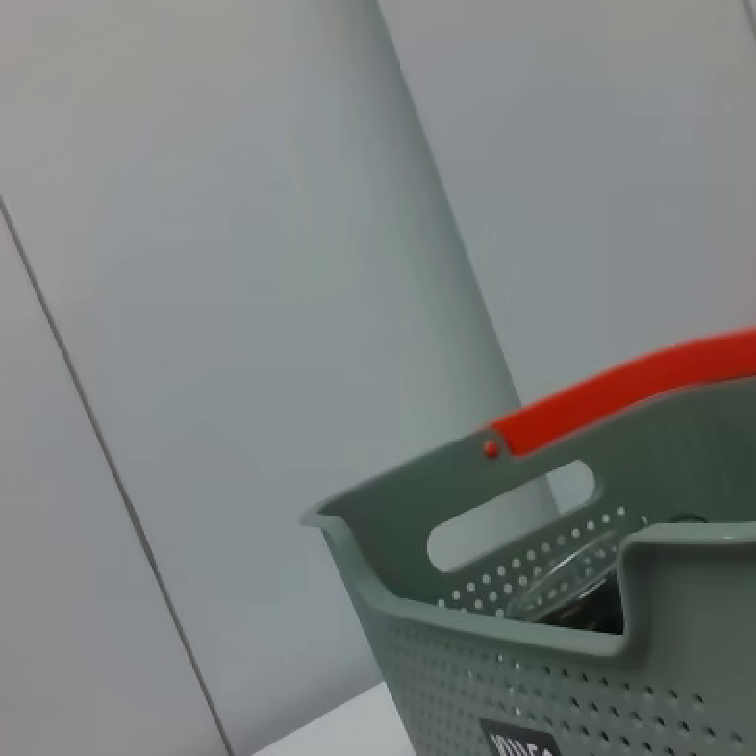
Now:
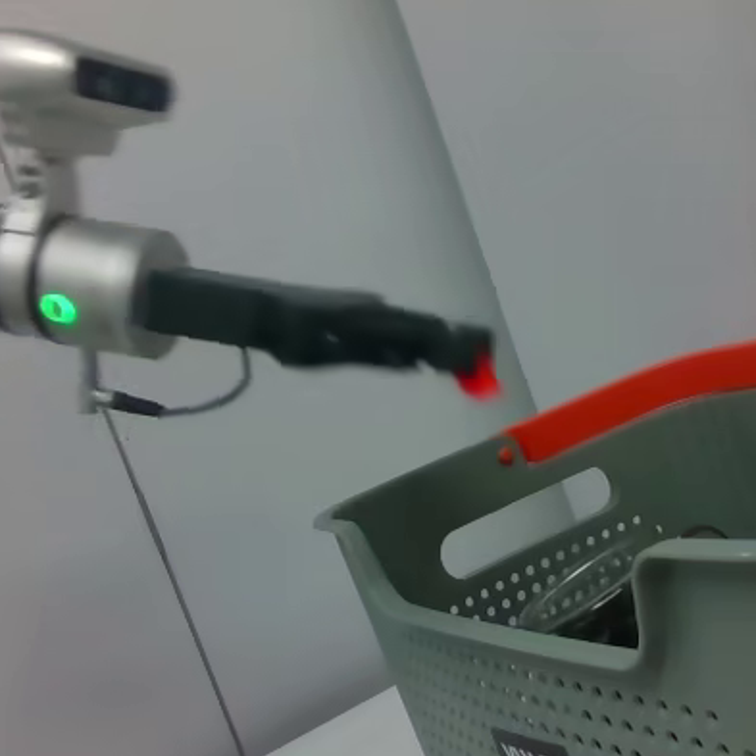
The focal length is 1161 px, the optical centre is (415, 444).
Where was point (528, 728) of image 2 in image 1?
[515, 717]
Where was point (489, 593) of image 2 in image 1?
[476, 586]
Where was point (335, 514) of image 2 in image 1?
[321, 509]
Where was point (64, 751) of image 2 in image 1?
[52, 752]
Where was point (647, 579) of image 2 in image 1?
[631, 565]
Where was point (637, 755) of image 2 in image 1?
[625, 740]
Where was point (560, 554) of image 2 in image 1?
[546, 546]
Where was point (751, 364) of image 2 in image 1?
[733, 354]
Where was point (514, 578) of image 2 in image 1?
[500, 570]
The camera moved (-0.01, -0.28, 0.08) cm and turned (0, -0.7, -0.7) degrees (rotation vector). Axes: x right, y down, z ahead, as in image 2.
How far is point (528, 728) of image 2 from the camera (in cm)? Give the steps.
Match in image 1: (515, 717)
Lens distortion: small
Corrected for the turn = (515, 717) rotated by (0, 0.7, 0.7) degrees = (526, 719)
Parallax in y = 719 - 728 = -9 px, too small to triangulate
Estimated depth: about 41.8 cm
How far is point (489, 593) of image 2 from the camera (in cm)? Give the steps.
Match in image 1: (476, 586)
Lens distortion: small
Corrected for the turn = (476, 586) rotated by (0, 0.7, 0.7) degrees = (488, 587)
Parallax in y = 587 - 593 = -6 px, too small to triangulate
Estimated depth: about 61.8 cm
